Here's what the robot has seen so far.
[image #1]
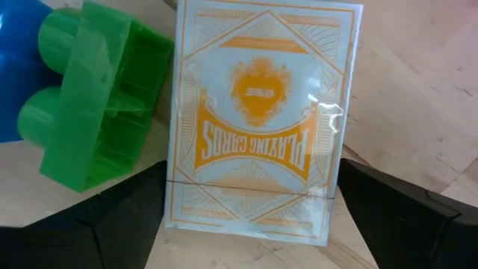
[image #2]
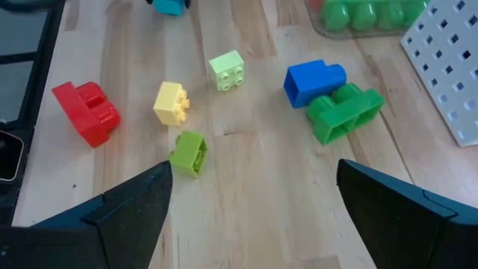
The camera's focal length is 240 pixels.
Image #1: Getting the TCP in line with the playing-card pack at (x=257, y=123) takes 0.1 inches to the left and 1.1 inches up.
